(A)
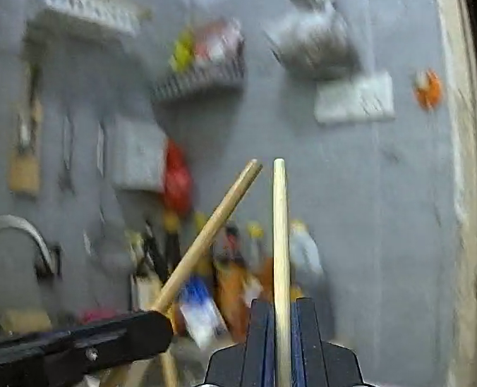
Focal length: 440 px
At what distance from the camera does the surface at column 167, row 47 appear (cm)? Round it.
119 centimetres

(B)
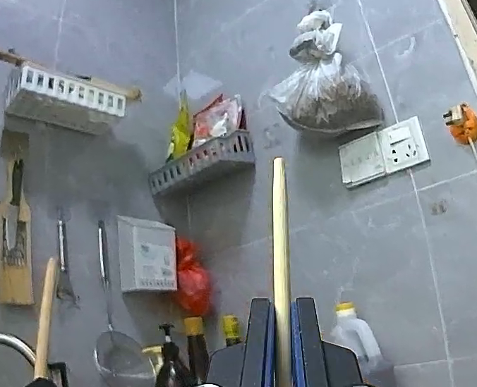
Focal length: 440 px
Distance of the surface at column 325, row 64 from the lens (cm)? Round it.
79 centimetres

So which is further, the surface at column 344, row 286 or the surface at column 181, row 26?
The surface at column 181, row 26

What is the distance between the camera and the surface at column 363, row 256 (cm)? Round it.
76 centimetres

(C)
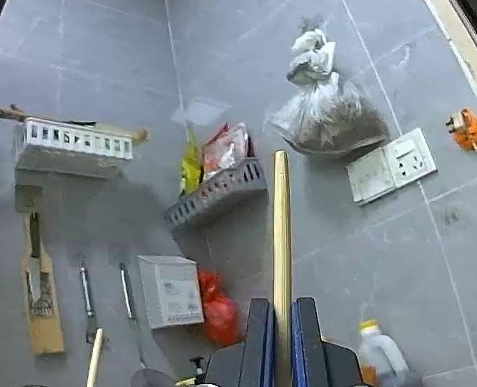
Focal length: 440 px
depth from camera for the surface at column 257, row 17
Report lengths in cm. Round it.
106 centimetres

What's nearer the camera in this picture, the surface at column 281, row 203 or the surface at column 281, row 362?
The surface at column 281, row 362

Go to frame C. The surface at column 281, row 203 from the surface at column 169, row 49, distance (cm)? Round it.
130 centimetres

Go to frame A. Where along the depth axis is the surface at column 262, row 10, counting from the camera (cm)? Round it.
104 centimetres

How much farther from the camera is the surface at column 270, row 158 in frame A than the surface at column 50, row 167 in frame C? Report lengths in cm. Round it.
13 centimetres

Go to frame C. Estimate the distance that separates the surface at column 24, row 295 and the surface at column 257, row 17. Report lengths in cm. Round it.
85 centimetres

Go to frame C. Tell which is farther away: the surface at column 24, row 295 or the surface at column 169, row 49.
The surface at column 169, row 49

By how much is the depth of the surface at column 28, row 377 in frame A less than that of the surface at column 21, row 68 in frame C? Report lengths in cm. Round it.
85 centimetres

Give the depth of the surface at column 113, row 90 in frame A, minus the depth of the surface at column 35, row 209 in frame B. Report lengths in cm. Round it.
25 centimetres

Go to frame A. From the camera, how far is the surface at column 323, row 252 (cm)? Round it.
89 centimetres

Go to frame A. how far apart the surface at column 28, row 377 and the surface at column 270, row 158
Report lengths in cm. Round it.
92 centimetres

